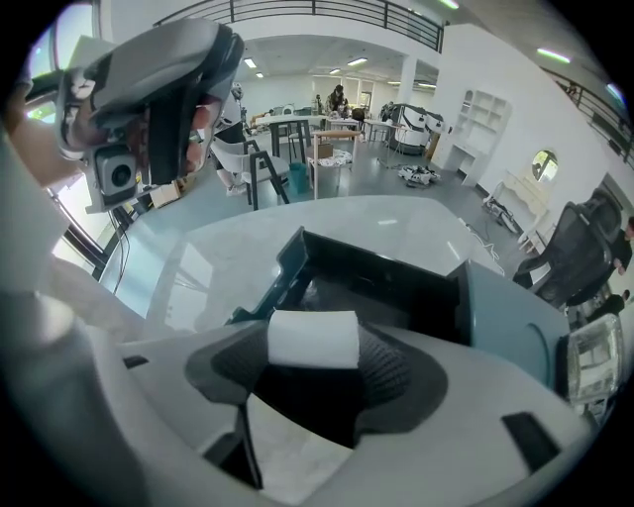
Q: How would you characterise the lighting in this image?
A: Bright, with daylight and ceiling lights.
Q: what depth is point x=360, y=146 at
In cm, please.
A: 288.4
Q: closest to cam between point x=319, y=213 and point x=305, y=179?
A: point x=319, y=213
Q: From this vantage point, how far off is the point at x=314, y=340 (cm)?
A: 8.1
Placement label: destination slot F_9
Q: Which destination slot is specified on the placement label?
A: The specified destination slot is F_9.
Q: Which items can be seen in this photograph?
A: The photograph shows a dark open container on a white table, gripper parts, chairs, further tables, a white shelving unit and railings.
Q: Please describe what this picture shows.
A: A wide-angle view from a gripper shows a dark open container on a white table within a spacious white-walled room furnished with chairs, tables and shelves.
